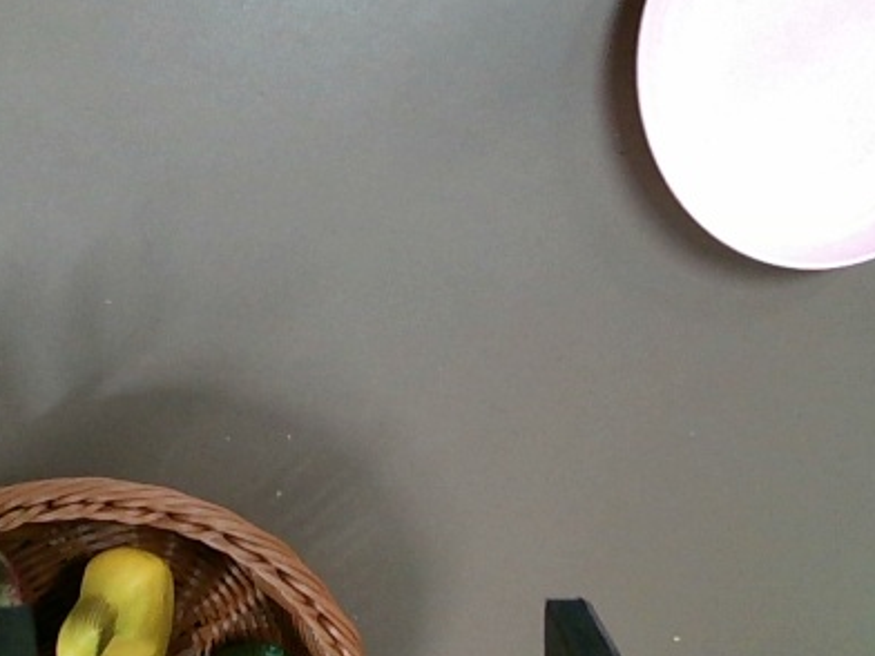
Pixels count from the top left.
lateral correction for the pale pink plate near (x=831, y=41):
Right
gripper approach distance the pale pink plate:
27 cm
